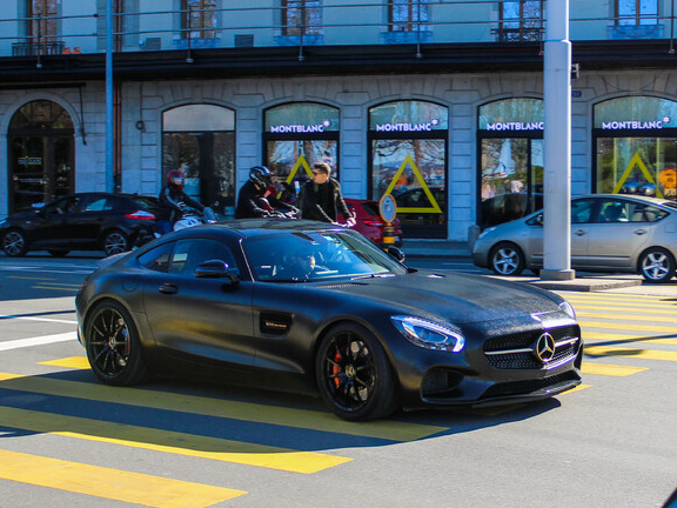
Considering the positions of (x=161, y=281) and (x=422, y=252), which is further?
(x=422, y=252)

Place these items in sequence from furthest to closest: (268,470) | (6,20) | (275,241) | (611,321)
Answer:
(6,20) → (611,321) → (275,241) → (268,470)

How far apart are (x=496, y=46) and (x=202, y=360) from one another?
20493 mm

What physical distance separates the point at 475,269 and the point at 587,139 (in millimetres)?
9515

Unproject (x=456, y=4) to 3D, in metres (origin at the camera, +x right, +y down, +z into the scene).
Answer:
(3.31, -7.00, 27.72)

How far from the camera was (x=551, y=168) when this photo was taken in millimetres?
15384

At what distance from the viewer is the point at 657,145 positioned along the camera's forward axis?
26.8 m

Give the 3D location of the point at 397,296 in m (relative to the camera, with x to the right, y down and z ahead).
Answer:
(0.38, 0.28, 6.41)

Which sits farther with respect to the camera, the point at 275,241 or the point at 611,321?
the point at 611,321

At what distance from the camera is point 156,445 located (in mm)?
5817

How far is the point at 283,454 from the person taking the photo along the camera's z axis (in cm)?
555

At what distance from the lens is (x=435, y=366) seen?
589cm

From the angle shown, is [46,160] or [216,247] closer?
[216,247]

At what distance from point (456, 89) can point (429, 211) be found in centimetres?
350

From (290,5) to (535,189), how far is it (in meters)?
8.98

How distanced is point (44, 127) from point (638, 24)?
18.4 metres

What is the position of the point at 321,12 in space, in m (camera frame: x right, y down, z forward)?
(-0.50, -7.06, 28.98)

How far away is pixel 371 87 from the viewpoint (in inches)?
1125

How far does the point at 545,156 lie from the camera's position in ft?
50.8

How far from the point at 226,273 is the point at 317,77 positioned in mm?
22597

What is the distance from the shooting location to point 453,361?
5.92 meters

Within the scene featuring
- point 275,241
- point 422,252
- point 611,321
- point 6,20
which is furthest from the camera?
point 6,20

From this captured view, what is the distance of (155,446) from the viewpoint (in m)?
5.79
